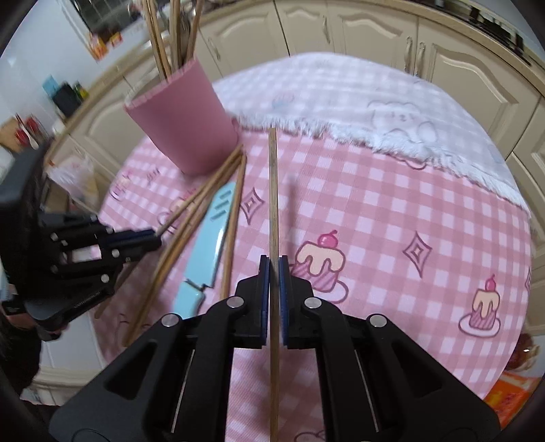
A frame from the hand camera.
Tell me the distance between the white fringed cloth at column 392, row 112 and the spot at pixel column 411, row 190. Answer in cm. -> 9.9 centimetres
What distance is the white fringed cloth at column 392, row 112 from the camera at (cm)? -> 18.8 centimetres
What is the true 3D distance from the spot at pixel column 211, row 94 to the spot at pixel column 435, row 244 (cm)? -> 23.4 centimetres
distance camera the spot at pixel column 412, row 73
Answer in cm. -> 47.2 centimetres
Kindly provide the distance between the spot at pixel column 153, row 291 and the spot at pixel column 416, row 265. Answer in cm. -> 23.3 centimetres
